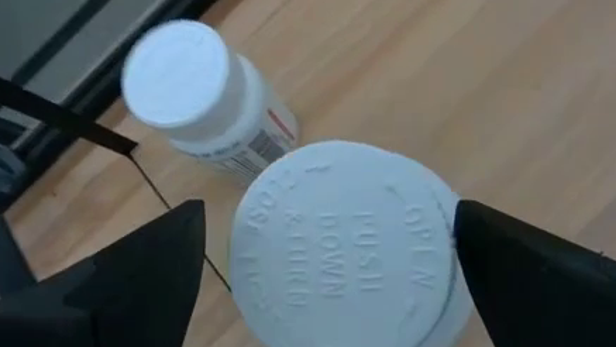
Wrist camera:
1. In this wrist-cam shot, is the small white bottle at (195, 92) on the left or the right side of the fingers?
left
2. Is the big white bottle at (344, 261) positioned less than 1 inch from the arm's fingertips?
yep
3. Along the gripper's forward direction, how far do the fingertips have left to the small white bottle at (195, 92) in inches? Digits only.
2.5
4. As viewed from the wrist camera, by how much is the small white bottle at (195, 92) above or below the gripper's line in inches? Digits only. Positive means down.
-0.7
